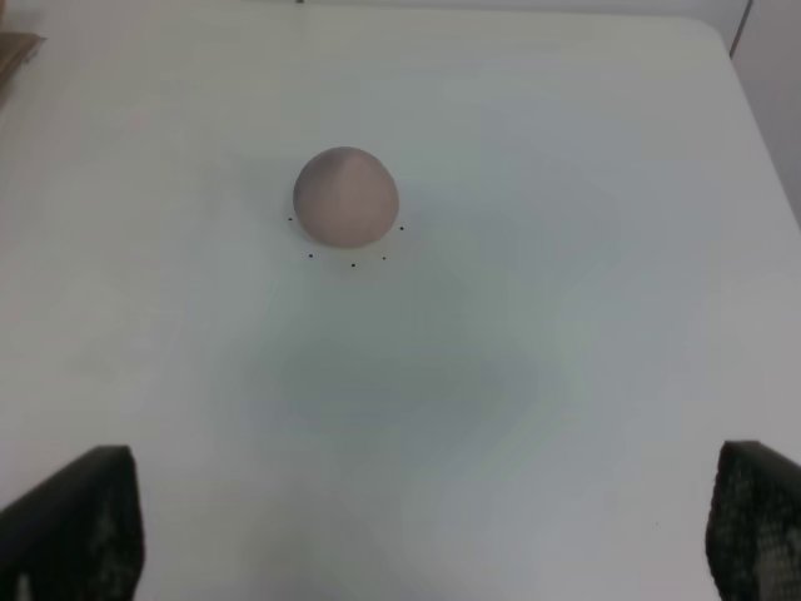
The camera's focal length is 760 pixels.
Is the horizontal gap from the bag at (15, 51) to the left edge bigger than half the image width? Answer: No
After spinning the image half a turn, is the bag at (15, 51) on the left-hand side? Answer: No
